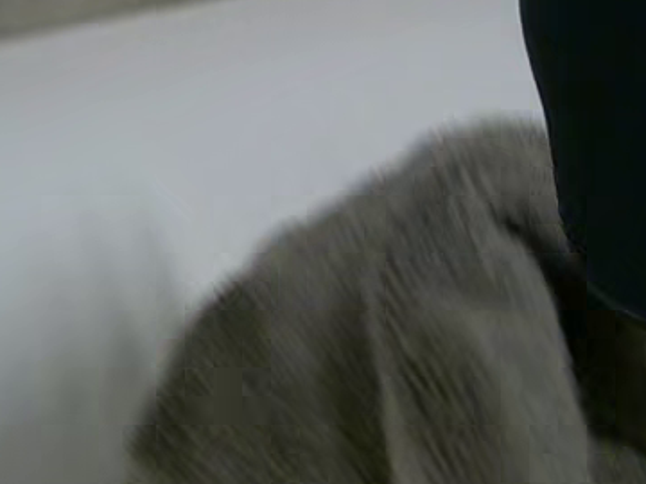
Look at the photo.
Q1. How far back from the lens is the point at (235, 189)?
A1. 43.4 cm.

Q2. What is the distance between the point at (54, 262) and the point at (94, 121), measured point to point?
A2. 14.6 cm.

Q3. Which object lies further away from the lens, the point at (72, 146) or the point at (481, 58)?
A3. The point at (481, 58).

